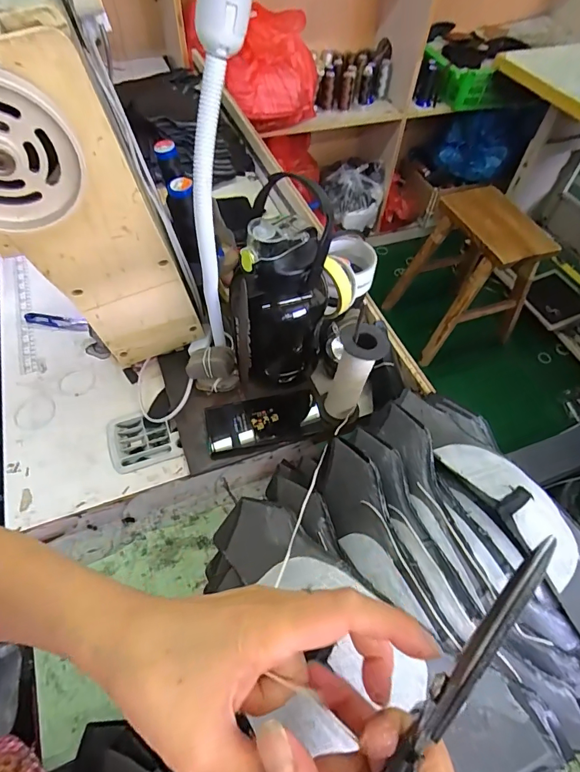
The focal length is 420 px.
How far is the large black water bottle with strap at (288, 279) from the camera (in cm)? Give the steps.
Endpoints: (293, 173), (266, 385)
True span: about 27.0 cm
Apparent span = sqrt((293 - 266)^2 + (385 - 173)^2) = 214 px
Distance = focal length * true span / apparent span = 420 * 27.0 / 214 = 53.0 cm
